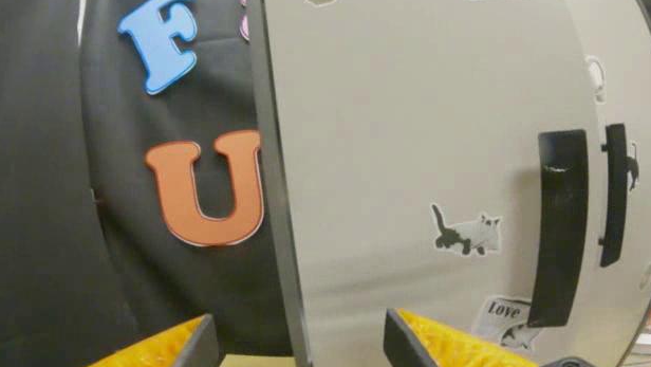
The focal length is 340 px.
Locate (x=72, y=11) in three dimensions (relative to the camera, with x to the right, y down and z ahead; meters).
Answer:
(-0.732, -0.567, 0.654)

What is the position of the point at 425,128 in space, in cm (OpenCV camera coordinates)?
(8.5, -5.2, 27.4)

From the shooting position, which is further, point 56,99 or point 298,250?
point 56,99

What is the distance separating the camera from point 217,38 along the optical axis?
80.6 cm

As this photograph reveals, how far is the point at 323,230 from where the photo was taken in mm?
298

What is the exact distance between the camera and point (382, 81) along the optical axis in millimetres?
275

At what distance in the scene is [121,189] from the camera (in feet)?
2.741

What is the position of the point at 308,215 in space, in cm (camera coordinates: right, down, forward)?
(-1.5, 3.2, 29.9)

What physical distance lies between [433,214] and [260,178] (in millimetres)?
641

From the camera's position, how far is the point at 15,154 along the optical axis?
1.706 ft

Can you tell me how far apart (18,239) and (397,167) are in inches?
31.01

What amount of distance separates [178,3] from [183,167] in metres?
0.542

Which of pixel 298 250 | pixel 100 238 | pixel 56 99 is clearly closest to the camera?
pixel 298 250

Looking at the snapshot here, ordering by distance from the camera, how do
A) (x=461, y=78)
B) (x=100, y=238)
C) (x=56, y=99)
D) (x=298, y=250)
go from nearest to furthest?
(x=461, y=78) → (x=298, y=250) → (x=56, y=99) → (x=100, y=238)

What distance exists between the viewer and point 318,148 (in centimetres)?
29.1

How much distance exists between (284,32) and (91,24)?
890 millimetres

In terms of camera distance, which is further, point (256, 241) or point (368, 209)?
point (256, 241)

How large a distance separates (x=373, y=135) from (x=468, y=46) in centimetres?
12.8

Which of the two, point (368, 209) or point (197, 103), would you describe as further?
point (197, 103)

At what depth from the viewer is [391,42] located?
268 mm

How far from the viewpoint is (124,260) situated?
33.54 inches

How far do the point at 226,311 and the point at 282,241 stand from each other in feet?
2.387

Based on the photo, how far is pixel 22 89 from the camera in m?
0.532
